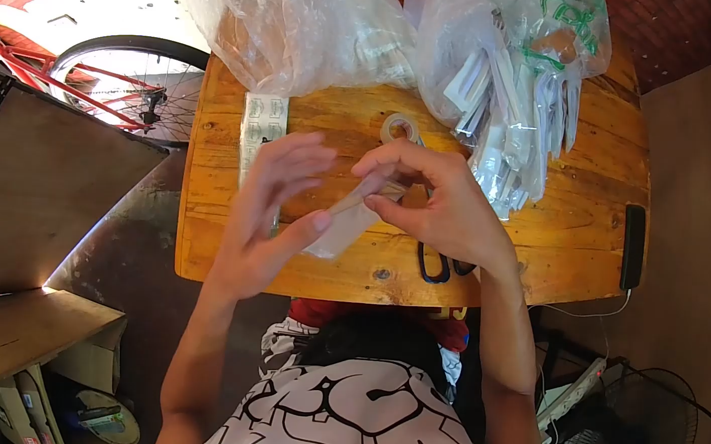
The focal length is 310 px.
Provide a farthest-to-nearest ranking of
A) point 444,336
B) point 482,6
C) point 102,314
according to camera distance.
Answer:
point 102,314
point 444,336
point 482,6

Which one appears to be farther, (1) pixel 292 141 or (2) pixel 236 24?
(2) pixel 236 24

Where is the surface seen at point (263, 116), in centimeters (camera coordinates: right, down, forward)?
(-10.8, -12.6, 34.3)

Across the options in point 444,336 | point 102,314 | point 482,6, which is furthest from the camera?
point 102,314

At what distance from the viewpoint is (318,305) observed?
477mm

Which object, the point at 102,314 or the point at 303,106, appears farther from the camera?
the point at 102,314

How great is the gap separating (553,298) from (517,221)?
0.490 feet

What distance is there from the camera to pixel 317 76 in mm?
312

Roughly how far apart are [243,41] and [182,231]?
0.815 ft

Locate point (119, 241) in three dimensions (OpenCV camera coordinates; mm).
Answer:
(-929, 96, 968)

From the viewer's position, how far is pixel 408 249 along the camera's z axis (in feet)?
1.222

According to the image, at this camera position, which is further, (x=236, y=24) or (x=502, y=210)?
(x=502, y=210)

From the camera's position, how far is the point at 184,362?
27.9 centimetres

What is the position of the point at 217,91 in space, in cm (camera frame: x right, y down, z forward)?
(-17.5, -16.9, 34.4)

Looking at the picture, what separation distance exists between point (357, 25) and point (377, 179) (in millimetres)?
200

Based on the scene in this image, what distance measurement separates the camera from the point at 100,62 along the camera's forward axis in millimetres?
1034

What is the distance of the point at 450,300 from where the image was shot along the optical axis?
38.0 centimetres

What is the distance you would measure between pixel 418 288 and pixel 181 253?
0.299 metres

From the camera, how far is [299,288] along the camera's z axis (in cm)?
36.5

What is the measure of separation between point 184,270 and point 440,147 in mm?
361

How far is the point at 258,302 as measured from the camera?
1152 millimetres

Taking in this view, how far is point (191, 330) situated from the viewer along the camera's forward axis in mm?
271

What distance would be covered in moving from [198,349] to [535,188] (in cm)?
41.2
